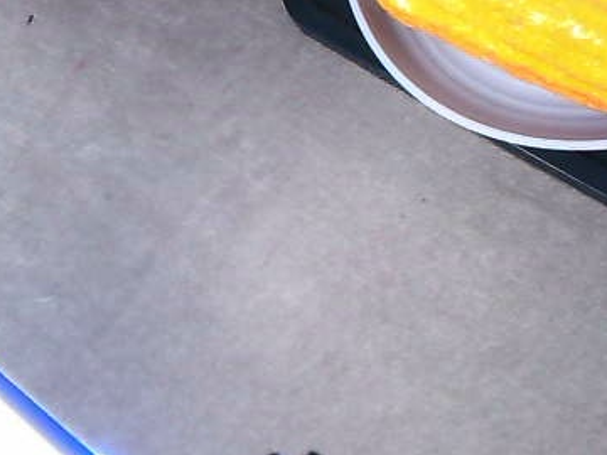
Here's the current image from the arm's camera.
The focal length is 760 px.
<question>How far is it from the light-blue plate at [412, 59] over to the corn at [545, 9]?</question>
<answer>5.9 cm</answer>
<question>What distance is there between the spot at [420, 34] and the spot at [2, 78]?</question>
<answer>22.1 cm</answer>
<question>Compared with the corn at [545, 9], is the light-blue plate at [412, 59] closer to the camera?</question>
<answer>no</answer>
